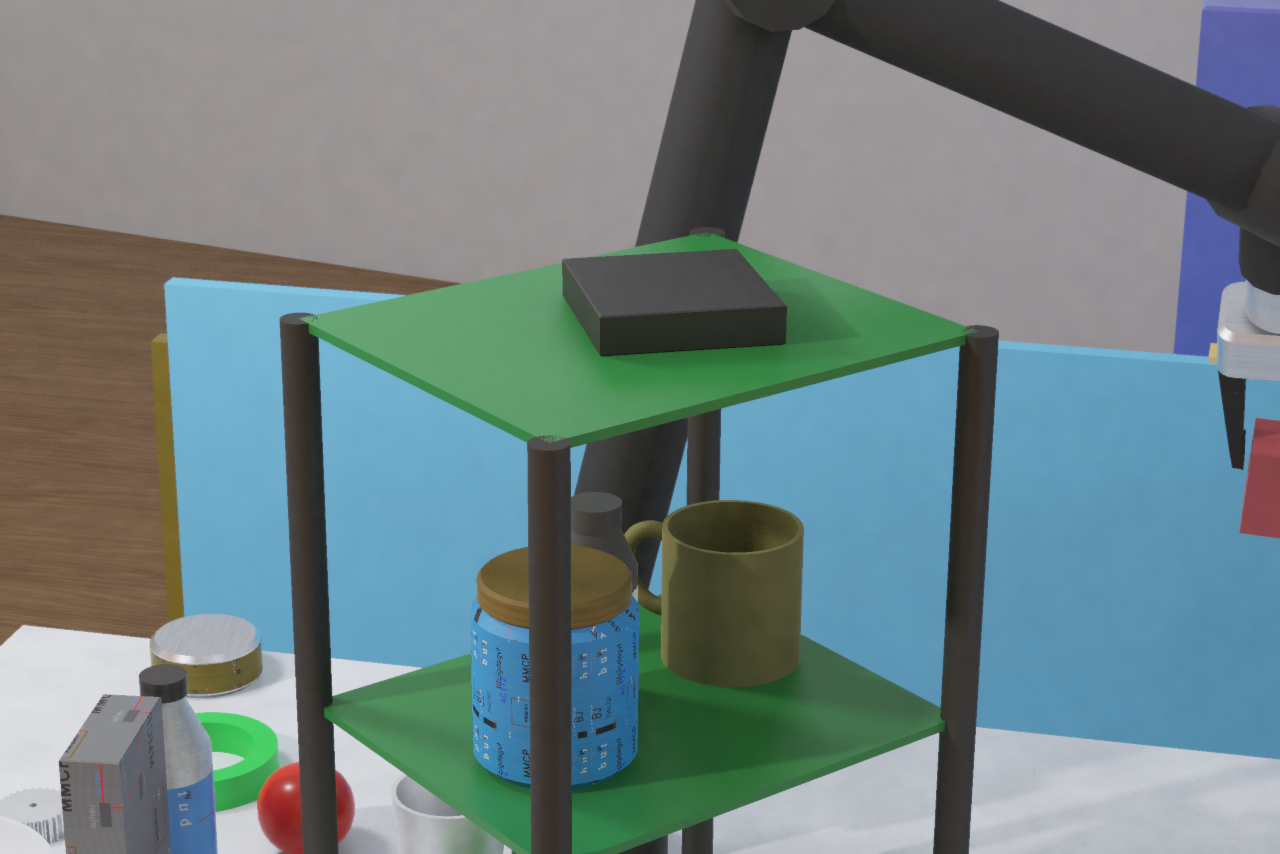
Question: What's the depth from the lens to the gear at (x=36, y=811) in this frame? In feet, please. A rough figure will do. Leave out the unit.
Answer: 6

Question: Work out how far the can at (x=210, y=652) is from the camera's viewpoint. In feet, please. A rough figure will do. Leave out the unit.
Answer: 6

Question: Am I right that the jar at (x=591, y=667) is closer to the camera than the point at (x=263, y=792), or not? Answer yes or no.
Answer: Yes

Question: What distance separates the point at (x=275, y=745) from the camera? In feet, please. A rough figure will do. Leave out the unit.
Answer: 6

